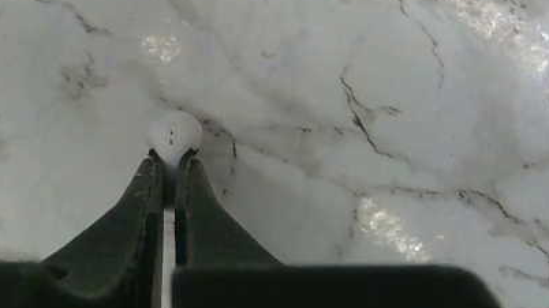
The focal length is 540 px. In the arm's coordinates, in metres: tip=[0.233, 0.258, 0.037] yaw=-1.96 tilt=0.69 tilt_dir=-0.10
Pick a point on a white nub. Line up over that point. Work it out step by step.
White nub: pixel (175, 134)
Where the gripper would land: (189, 153)
Offset right in the image ≈ -0.005 m
Offset up in the image ≈ 0.006 m
Image right, in the arm's axes = (cos(yaw), sin(yaw)) = (cos(-1.96), sin(-1.96)) = (-0.379, -0.925)
Image up, in the arm's axes = (-sin(yaw), cos(yaw)) = (0.925, -0.379)
Move = offset right × image right + offset up × image up = -0.005 × (-0.379, -0.925) + 0.006 × (0.925, -0.379) = (0.007, 0.002) m
Target = tip + move = (0.233, 0.258) + (0.007, 0.002) = (0.240, 0.260) m
Length of the move = √(0.007² + 0.002²) = 0.007 m
Lined up before moving (within 0.02 m)? 0.007 < 0.02, so yes
